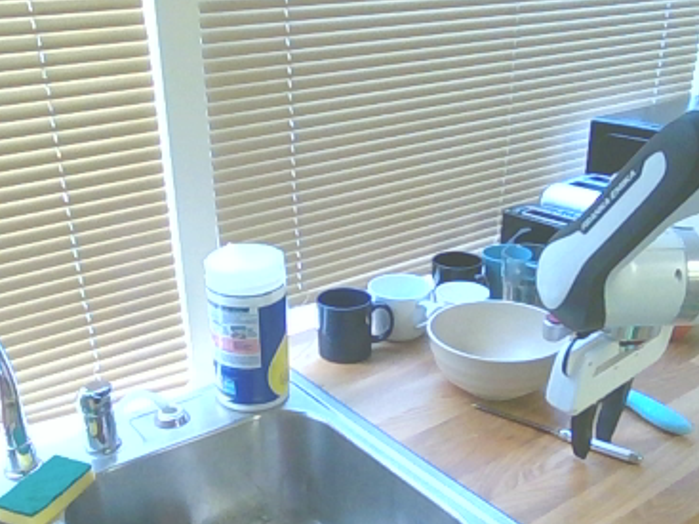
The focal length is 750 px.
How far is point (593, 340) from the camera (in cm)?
80.6
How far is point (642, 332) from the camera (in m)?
0.80
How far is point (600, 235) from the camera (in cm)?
63.2
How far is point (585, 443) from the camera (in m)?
0.87
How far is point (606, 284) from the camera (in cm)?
65.9
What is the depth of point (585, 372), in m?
0.79
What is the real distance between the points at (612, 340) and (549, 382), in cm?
8.0
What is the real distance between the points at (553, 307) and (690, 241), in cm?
13.2
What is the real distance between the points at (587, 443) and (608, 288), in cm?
28.4
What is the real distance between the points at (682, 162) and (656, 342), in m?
0.40
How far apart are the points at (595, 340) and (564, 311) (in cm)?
14.5
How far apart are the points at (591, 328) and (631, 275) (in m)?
0.06
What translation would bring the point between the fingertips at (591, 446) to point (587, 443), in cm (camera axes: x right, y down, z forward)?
-2.2, -1.2, -4.1
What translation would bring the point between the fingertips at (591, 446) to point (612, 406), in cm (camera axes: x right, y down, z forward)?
2.2, -5.0, -0.8
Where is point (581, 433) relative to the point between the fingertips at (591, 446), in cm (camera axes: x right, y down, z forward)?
-3.1, -2.4, -4.7
